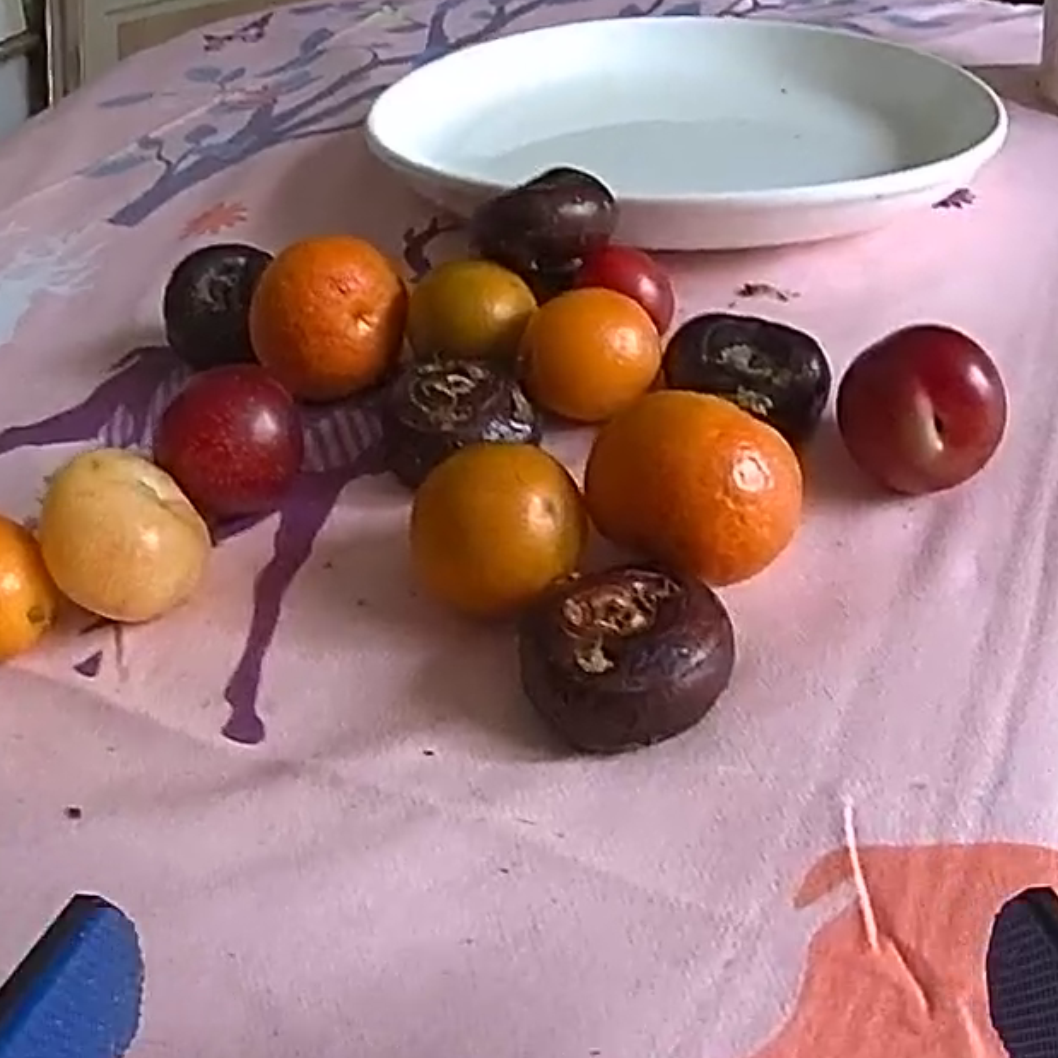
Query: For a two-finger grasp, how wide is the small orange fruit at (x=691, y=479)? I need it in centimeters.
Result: 4.5 cm
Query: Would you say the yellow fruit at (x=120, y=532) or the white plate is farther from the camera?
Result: The white plate
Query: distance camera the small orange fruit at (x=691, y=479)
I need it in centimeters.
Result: 20.5 cm
